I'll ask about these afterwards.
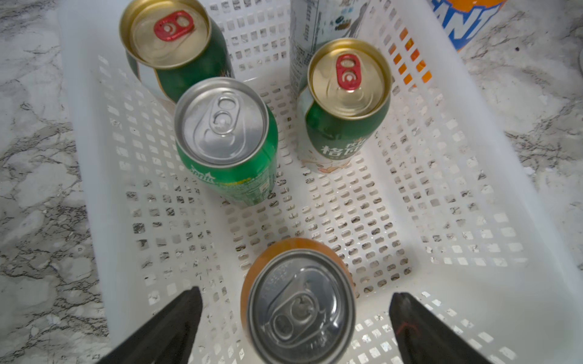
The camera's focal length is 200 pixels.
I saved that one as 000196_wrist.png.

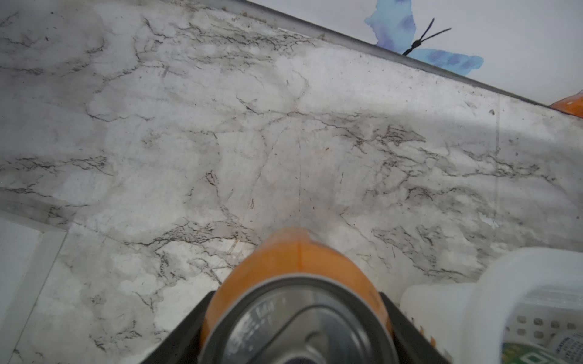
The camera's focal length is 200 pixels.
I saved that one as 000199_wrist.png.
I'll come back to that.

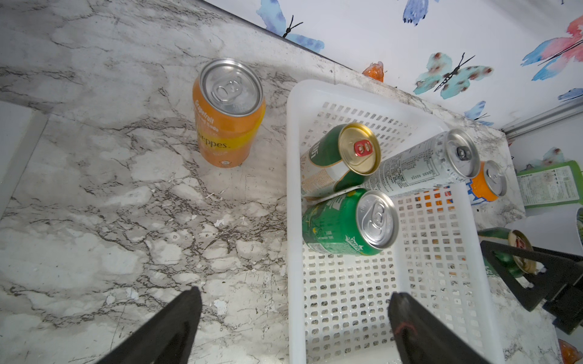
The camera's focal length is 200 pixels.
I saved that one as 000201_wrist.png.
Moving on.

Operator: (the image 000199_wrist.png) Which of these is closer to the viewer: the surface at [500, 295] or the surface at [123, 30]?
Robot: It looks like the surface at [500, 295] is nearer.
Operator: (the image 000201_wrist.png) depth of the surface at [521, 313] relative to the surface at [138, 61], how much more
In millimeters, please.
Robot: Around 176 mm, I think.
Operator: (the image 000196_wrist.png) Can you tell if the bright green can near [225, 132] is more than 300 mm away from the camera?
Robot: no
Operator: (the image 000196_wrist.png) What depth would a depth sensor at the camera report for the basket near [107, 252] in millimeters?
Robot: 113 mm, roughly.
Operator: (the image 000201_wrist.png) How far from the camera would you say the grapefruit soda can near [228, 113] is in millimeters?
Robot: Maybe 171 mm.
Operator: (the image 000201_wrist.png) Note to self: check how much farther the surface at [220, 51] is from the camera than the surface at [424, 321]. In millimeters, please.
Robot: Estimated 241 mm.
